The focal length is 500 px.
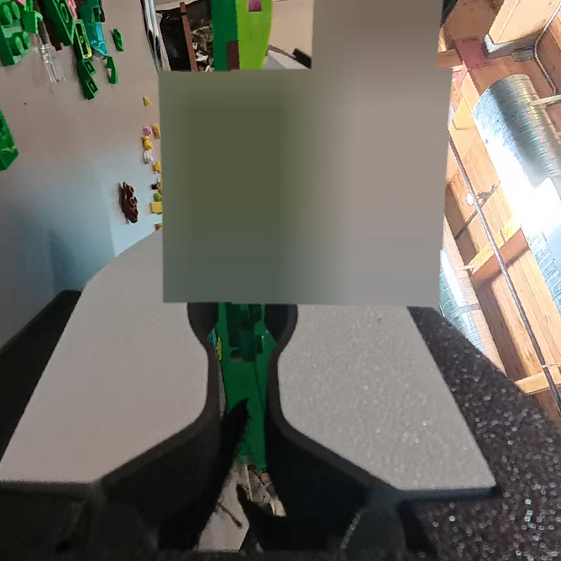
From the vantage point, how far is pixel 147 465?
0.219ft

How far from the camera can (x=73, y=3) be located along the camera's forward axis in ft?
0.66

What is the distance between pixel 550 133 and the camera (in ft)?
10.41

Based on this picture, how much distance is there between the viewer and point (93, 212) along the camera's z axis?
19.7 centimetres

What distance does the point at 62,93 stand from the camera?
179mm

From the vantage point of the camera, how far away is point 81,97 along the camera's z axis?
0.680 feet
